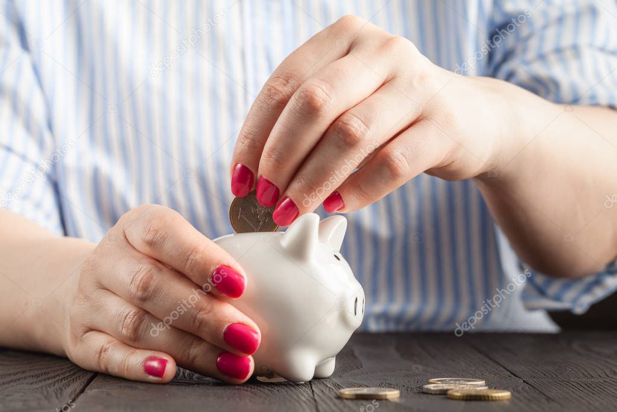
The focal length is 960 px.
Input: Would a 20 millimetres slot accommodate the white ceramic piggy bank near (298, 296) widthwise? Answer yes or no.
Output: No.
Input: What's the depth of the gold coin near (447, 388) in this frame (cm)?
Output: Looks like 36.3 centimetres.
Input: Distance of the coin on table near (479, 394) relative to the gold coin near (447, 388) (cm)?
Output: ~1.6 centimetres
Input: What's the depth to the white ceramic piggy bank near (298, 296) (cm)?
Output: That's 38.2 centimetres.
